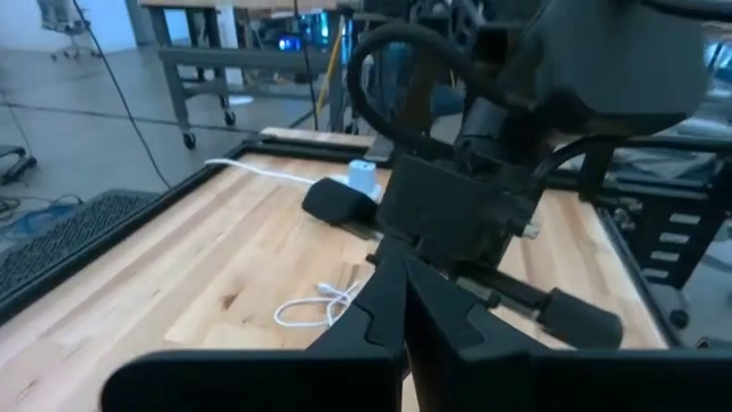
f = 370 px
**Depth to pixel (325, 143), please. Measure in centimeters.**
88.3cm or so.

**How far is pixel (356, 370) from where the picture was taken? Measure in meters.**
Roughly 0.034m from the viewpoint.

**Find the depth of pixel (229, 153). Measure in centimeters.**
Pixel (229, 153) sits about 82.8cm away.

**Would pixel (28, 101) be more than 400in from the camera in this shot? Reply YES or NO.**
NO

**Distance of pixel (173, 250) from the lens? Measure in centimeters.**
Looks like 55.2cm.

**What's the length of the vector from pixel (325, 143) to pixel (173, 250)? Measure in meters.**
The distance is about 0.439m.

